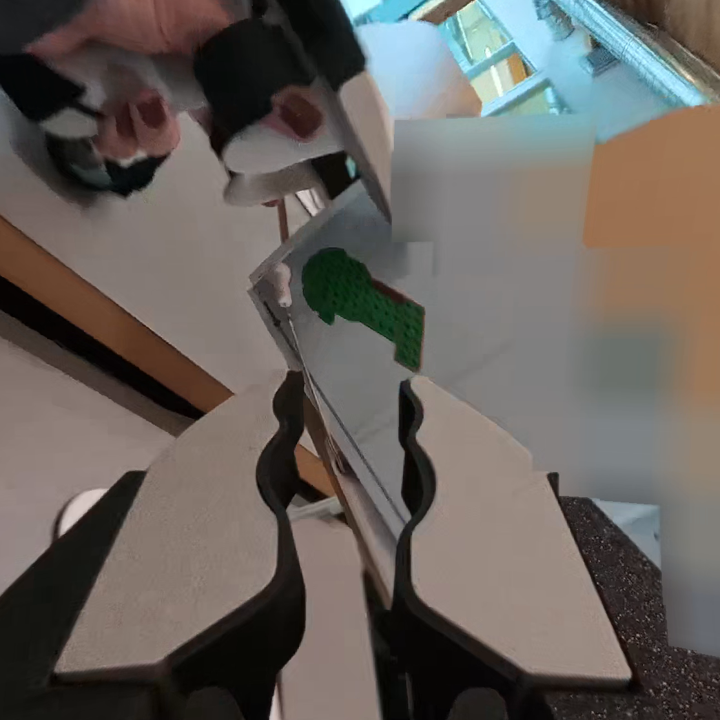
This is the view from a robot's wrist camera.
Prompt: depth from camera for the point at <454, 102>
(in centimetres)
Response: 82.5 centimetres

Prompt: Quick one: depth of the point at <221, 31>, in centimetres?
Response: 19.5 centimetres

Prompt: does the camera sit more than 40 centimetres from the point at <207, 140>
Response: Yes

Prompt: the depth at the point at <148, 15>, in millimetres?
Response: 191 millimetres

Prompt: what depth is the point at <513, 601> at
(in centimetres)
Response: 6.8 centimetres

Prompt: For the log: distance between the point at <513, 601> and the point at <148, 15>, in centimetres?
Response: 21.4 centimetres

